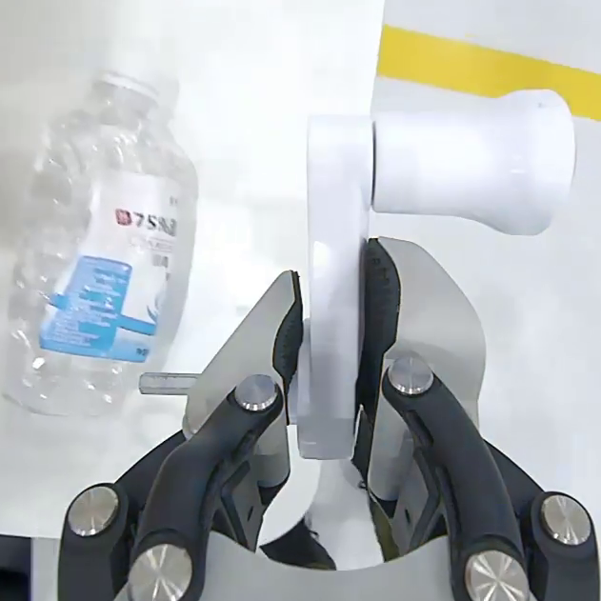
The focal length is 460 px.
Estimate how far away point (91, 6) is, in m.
0.248
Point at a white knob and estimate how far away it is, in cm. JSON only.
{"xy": [502, 164], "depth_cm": 10.3}
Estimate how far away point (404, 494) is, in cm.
8.8
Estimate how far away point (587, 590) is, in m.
0.062
